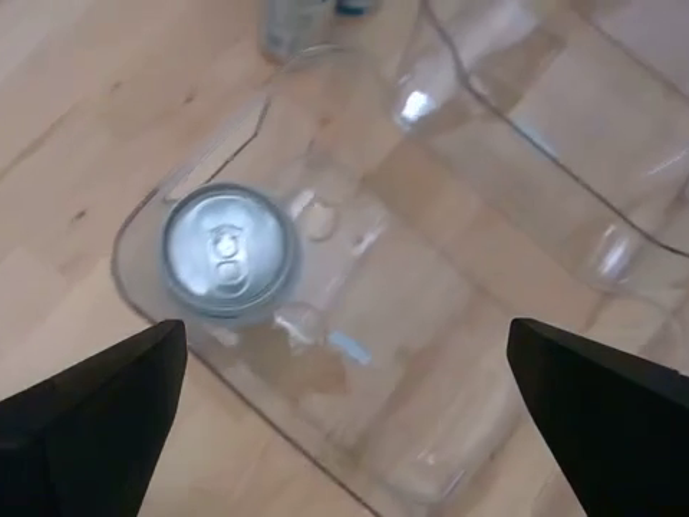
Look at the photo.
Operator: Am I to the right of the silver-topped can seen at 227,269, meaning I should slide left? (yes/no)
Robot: yes
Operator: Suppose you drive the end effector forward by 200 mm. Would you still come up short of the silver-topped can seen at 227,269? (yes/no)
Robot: no
